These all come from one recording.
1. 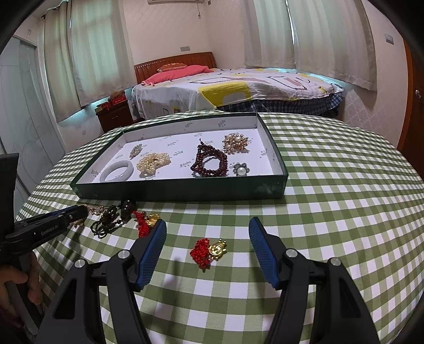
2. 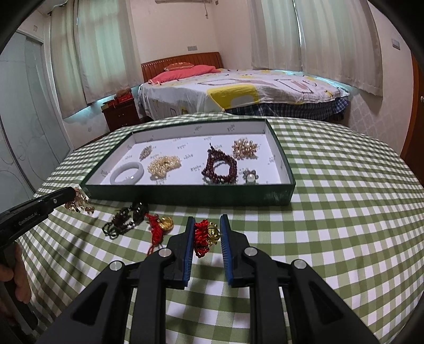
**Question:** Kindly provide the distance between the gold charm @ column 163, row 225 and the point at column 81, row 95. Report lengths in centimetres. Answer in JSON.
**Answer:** {"value_cm": 249.8}

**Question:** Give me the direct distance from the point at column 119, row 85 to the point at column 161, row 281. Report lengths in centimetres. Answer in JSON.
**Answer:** {"value_cm": 256.2}

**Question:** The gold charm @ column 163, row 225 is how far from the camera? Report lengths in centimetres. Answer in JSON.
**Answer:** {"value_cm": 17.6}

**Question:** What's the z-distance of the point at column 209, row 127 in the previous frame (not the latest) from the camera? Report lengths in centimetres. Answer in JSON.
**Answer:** {"value_cm": 33.7}

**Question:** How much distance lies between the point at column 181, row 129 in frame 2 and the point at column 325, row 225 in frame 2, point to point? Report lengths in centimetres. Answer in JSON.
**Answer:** {"value_cm": 33.3}

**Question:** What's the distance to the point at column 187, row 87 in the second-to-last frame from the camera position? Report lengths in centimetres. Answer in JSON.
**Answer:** {"value_cm": 58.7}

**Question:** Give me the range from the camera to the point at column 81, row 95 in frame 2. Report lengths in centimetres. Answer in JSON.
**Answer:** {"value_cm": 150.2}

